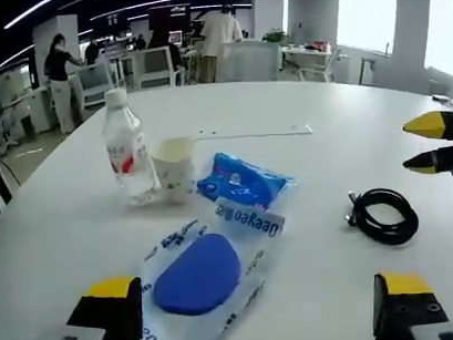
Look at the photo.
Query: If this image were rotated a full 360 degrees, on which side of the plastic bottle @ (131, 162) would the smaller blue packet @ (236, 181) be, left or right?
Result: right
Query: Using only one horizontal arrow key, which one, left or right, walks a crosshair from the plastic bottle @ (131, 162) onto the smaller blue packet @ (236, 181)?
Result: right
